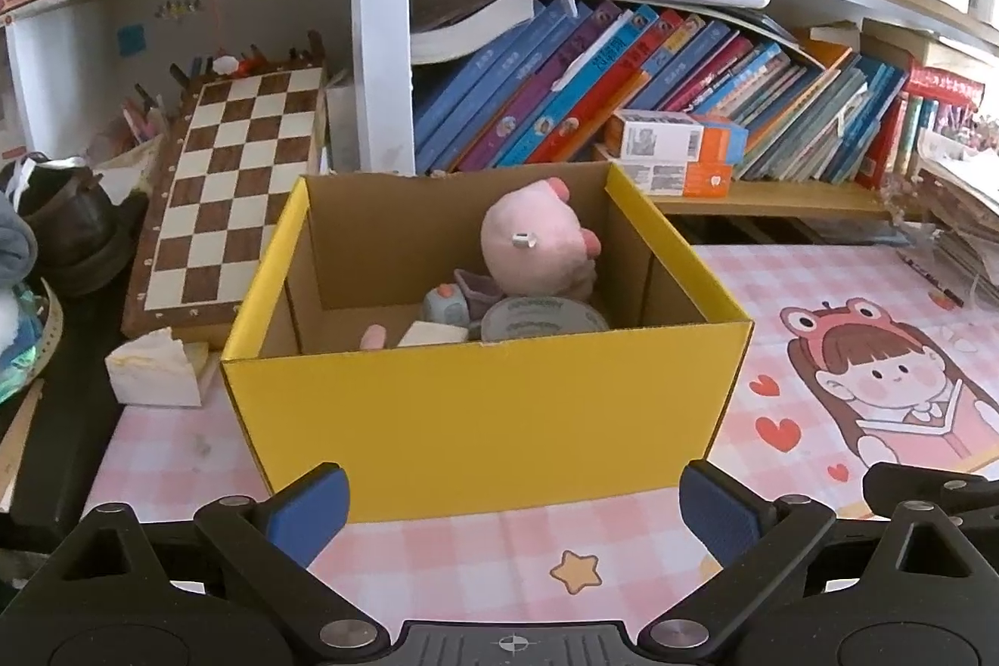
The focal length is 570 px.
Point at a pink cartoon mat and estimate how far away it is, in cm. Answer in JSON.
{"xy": [892, 414], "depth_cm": 36.3}
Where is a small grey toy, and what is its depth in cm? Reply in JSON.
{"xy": [443, 305], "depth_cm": 38.7}
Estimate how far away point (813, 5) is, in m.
0.643
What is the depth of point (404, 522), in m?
0.289
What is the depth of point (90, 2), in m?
0.474
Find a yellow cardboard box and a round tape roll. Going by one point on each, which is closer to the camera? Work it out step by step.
Yellow cardboard box: at (483, 414), depth ~ 25.0 cm
Round tape roll: at (541, 319), depth ~ 38.7 cm
Depths: 25.0 < 38.7
Answer: yellow cardboard box
